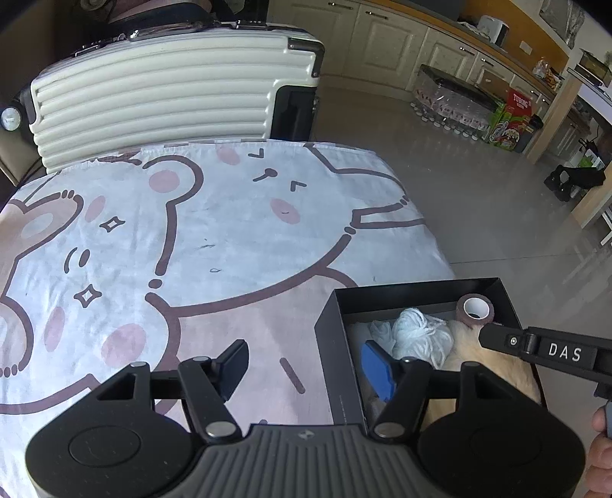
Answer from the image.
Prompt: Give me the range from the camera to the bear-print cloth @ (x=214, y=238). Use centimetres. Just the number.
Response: 30.4

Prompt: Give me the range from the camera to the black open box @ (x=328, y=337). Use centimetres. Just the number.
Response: 22.8

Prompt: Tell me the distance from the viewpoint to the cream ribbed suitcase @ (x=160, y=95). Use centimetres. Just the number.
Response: 30.9

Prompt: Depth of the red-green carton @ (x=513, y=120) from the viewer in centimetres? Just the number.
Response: 103.7

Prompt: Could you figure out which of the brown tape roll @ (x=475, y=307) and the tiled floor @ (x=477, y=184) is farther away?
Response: tiled floor

